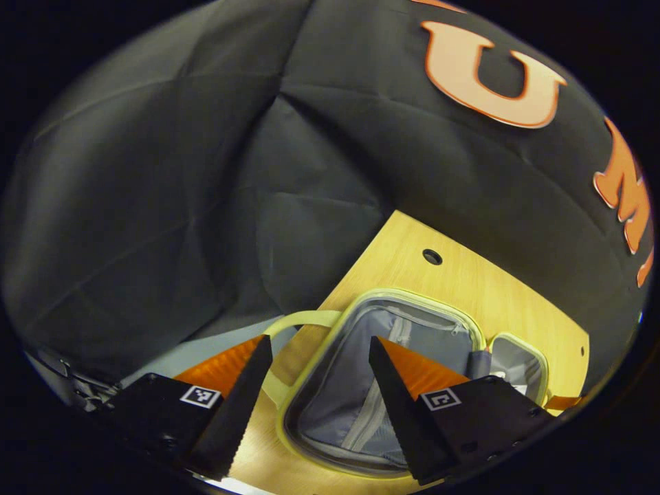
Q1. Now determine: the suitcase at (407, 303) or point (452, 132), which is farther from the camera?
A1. point (452, 132)

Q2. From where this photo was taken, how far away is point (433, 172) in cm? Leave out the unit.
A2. 48.6

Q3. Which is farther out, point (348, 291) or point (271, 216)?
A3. point (271, 216)

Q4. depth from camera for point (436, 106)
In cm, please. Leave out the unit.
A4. 35.5

